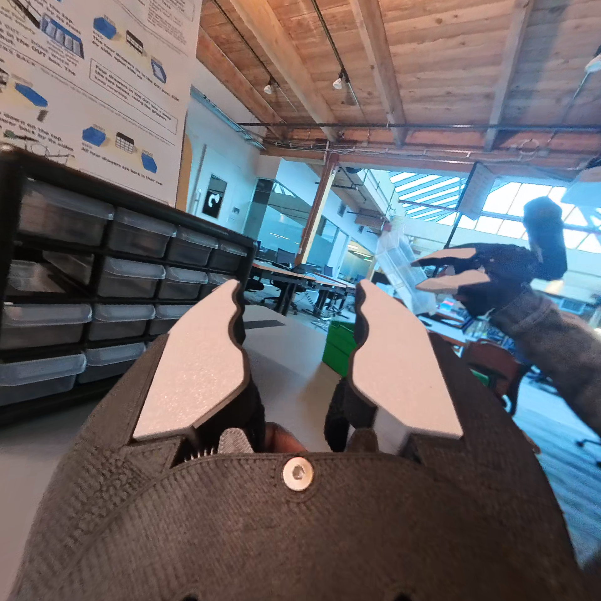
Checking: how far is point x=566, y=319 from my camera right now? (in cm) Somewhere near 36.0cm.
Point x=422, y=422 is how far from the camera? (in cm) It's 6.2cm away.
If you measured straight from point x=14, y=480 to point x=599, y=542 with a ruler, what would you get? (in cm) About 250.7cm, straight-line.
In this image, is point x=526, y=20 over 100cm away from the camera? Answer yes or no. yes
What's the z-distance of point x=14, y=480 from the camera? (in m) 0.175m from the camera.
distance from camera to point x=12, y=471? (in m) About 0.180m from the camera.
